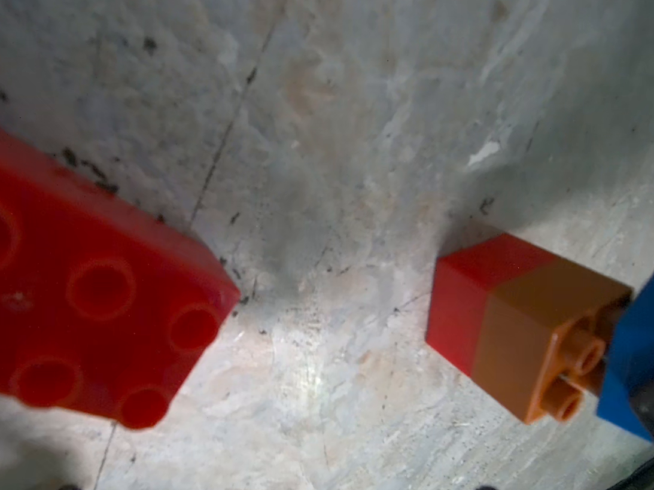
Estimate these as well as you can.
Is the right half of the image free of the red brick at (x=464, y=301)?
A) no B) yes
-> A
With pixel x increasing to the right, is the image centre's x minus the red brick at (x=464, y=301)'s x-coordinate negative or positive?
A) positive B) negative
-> B
